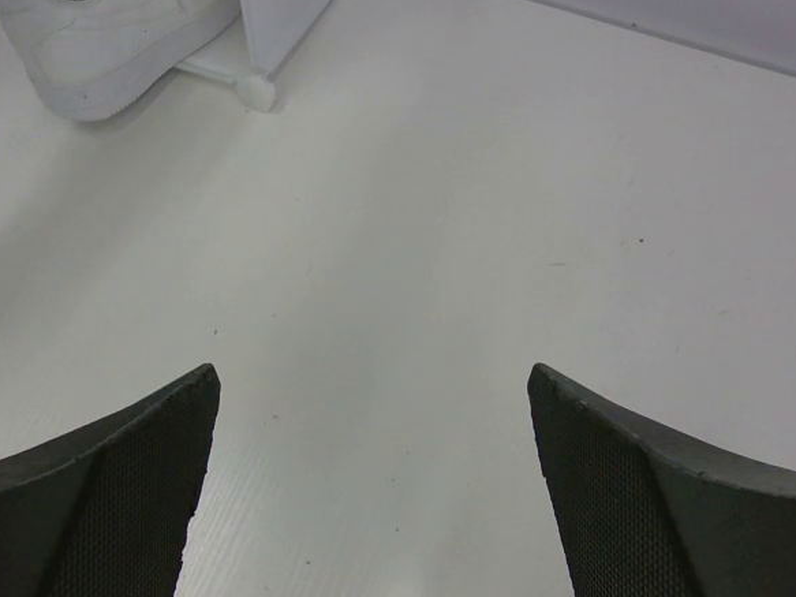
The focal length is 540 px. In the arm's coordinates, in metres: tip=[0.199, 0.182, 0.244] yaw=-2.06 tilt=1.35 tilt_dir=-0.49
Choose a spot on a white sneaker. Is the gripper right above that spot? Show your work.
White sneaker: at (93, 49)
Where the gripper would land: (373, 496)
Offset right in the picture: about -0.232 m
Offset up in the picture: about 0.340 m
Picture right, in the arm's axes = (cos(yaw), sin(yaw)) = (cos(-2.06), sin(-2.06)) = (-0.470, -0.883)
Picture up, in the arm's axes = (-sin(yaw), cos(yaw)) = (0.883, -0.470)
Move = offset right * picture right + offset up * picture up = -0.232 * (-0.470, -0.883) + 0.340 * (0.883, -0.470) = (0.409, 0.045) m
Goal = tip + move = (0.199, 0.182) + (0.409, 0.045) = (0.608, 0.227) m
Length of the move = sqrt(0.409^2 + 0.045^2) = 0.411 m
Lined up (within 0.02 m)? 0.411 >= 0.02, so no
